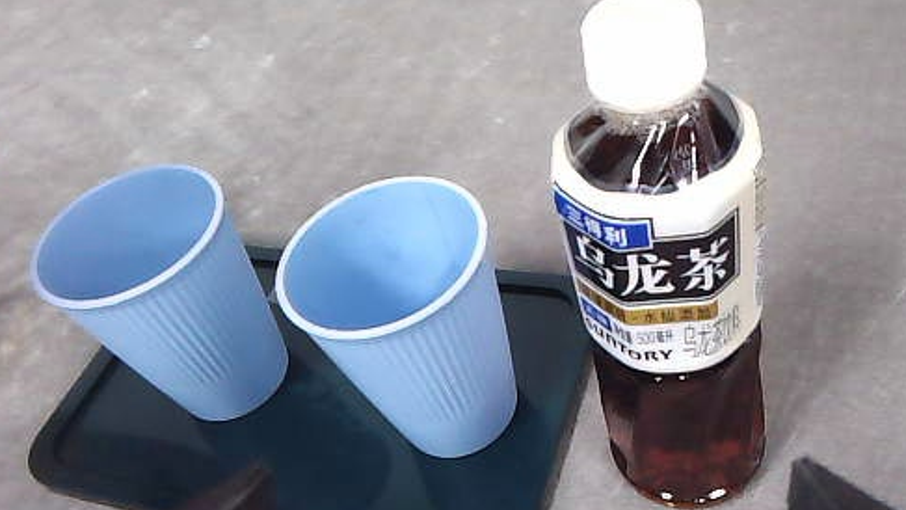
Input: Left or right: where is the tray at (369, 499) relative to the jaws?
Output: left
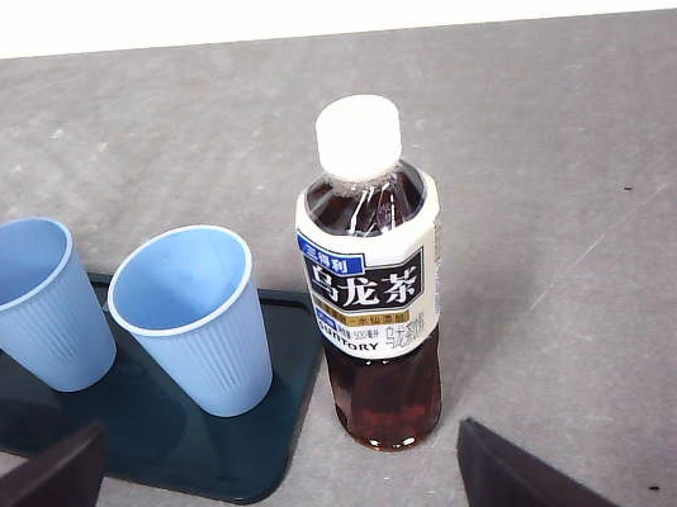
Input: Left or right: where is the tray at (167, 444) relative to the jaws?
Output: left
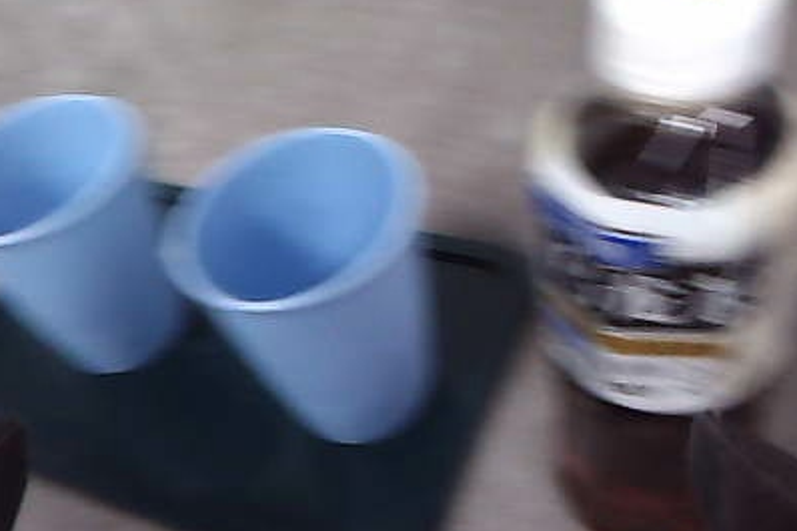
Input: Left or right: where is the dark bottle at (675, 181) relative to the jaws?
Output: right
